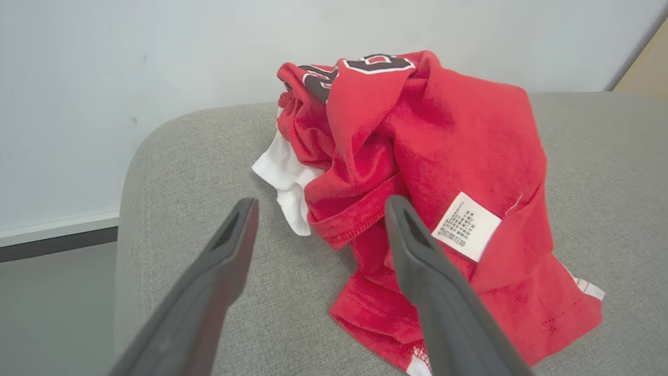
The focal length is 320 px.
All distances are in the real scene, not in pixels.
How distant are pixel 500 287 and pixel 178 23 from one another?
0.447 meters

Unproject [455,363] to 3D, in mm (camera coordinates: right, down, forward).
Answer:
(25, 35, 62)

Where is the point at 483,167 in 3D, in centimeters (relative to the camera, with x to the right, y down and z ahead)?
(7.5, -1.0, 15.8)

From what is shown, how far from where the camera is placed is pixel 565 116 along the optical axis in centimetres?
43.4

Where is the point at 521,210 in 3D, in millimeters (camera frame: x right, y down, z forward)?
(93, 11, 156)

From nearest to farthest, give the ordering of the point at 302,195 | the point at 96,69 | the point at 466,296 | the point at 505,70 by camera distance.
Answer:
1. the point at 466,296
2. the point at 302,195
3. the point at 96,69
4. the point at 505,70

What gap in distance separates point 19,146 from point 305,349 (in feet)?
1.620

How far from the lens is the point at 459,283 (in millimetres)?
76

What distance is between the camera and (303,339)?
0.597 ft

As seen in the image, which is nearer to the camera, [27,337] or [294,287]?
[294,287]

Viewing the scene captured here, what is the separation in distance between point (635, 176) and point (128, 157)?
2.221 feet

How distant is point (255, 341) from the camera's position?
181 mm

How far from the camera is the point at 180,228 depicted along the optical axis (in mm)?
238

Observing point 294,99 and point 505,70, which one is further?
point 505,70

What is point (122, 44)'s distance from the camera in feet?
1.273

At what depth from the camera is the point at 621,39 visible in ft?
2.455

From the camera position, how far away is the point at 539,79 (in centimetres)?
72.1

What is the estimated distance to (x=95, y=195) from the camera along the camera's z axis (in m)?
0.504

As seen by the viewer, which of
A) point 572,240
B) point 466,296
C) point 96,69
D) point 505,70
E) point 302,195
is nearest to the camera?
point 466,296

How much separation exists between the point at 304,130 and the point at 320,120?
0.013 m

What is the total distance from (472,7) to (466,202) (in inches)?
20.50

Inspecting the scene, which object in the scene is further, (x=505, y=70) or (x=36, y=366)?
(x=505, y=70)

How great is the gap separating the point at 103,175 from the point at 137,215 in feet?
1.010
